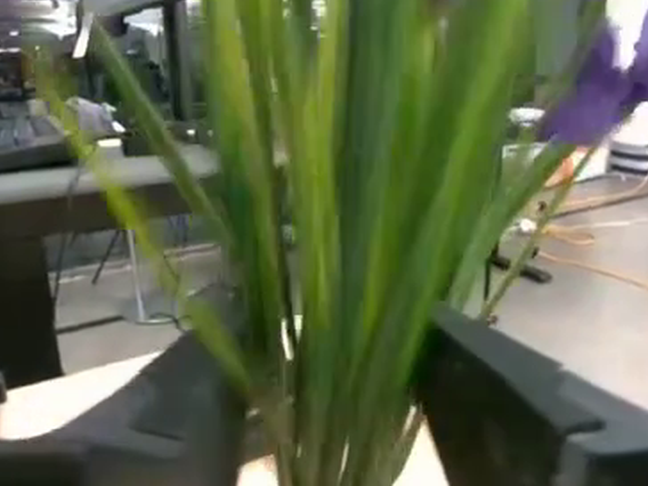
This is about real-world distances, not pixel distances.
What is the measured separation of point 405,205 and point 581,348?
2.460 meters

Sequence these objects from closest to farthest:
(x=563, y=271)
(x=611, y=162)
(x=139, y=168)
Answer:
1. (x=139, y=168)
2. (x=563, y=271)
3. (x=611, y=162)

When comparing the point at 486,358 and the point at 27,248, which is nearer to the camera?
the point at 486,358

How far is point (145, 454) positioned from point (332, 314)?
55 mm

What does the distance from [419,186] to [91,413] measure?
0.197ft

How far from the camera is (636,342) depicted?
2.346 m

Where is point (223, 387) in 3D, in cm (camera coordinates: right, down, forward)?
(-1.3, 1.9, 7.4)

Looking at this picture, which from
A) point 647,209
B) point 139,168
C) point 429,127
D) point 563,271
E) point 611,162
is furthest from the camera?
point 611,162

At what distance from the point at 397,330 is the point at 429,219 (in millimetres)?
20

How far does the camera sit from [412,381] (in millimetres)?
107

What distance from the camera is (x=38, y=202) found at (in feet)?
1.917

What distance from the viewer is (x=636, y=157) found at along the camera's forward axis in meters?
4.991

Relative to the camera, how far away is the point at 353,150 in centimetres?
9.3

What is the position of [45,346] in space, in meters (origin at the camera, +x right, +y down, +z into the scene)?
(-0.300, 0.111, 0.605)

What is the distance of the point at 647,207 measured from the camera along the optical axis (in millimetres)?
4110

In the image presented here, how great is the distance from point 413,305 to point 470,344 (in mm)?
16

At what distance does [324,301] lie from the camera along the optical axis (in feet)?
0.314

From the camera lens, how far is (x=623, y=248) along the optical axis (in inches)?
132.27

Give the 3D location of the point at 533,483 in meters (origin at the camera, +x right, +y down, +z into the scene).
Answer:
(0.024, 0.027, 0.068)

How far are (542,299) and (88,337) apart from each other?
2.076m

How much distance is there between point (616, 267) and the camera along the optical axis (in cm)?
306.9

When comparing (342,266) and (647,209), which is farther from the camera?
(647,209)

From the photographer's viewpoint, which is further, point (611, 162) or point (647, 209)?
point (611, 162)
